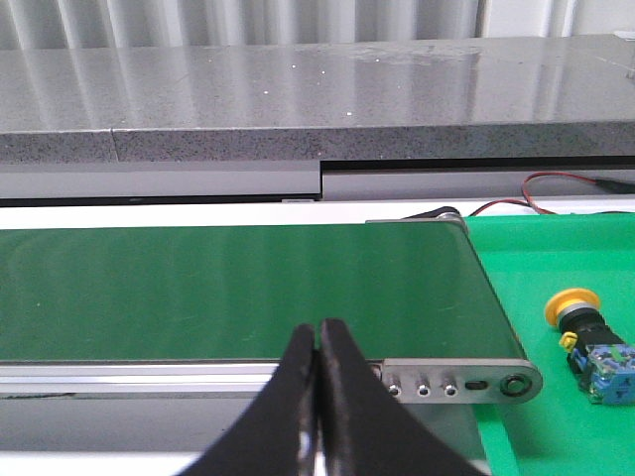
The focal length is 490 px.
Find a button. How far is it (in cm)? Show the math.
Position in the image: (586, 343)
Edges: (568, 362), (618, 337)
Span in the image = √((618 − 568)² + (362 − 337)²) = 56 px
Real span ≈ 3.6 cm
Depth = focal length × real span ÷ span in the image = 490 × 3.6 ÷ 56 = 31.5 cm
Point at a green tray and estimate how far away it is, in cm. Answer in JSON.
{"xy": [556, 437], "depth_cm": 29.1}
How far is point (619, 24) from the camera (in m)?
0.968
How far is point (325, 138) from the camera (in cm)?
52.9
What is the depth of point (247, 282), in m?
0.324
